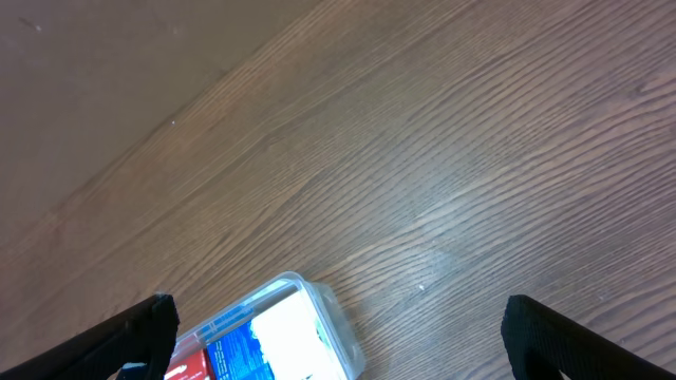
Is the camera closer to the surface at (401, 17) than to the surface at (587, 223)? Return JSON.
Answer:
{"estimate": false}
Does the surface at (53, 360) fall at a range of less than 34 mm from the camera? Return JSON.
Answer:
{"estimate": false}
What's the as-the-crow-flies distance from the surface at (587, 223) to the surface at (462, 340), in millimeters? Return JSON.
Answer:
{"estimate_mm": 176}
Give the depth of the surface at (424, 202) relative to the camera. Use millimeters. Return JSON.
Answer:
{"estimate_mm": 408}
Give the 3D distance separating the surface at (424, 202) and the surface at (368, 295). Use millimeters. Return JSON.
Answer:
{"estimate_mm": 129}
